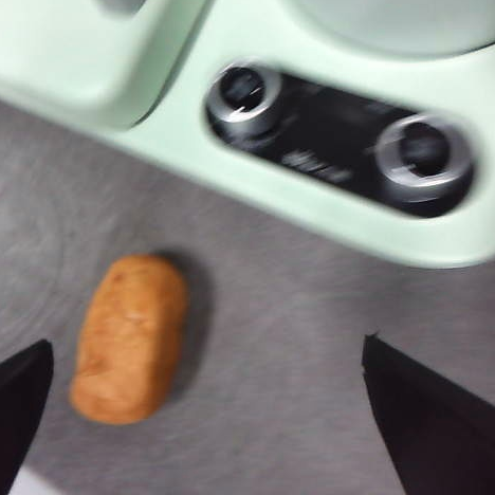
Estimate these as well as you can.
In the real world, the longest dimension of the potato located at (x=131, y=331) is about 9 centimeters.
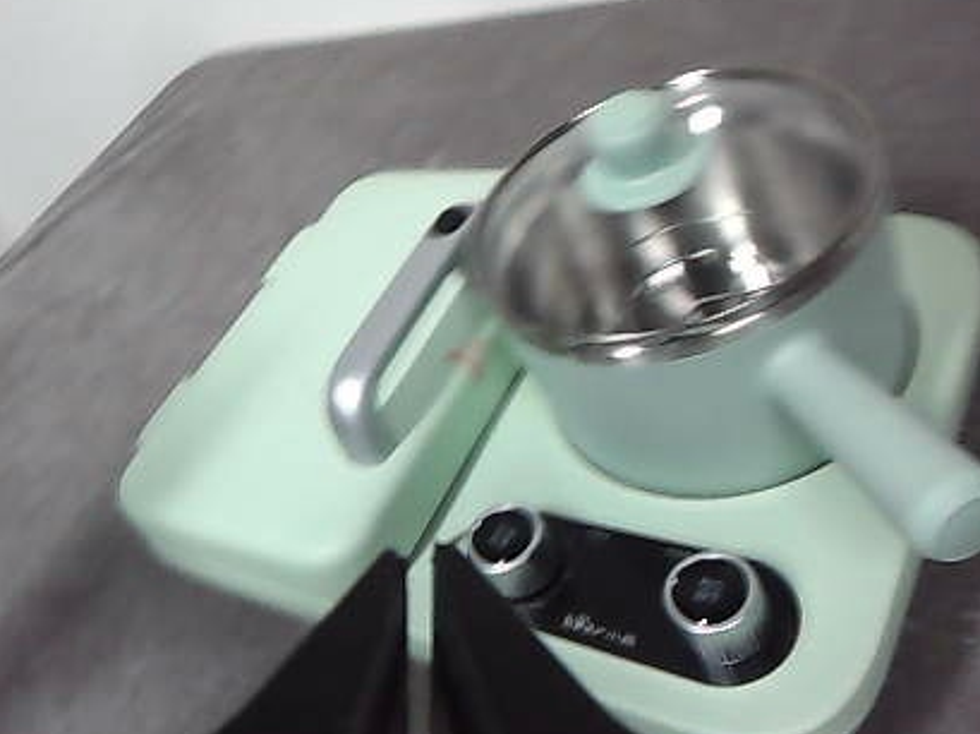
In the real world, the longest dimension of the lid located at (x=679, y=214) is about 15 centimeters.
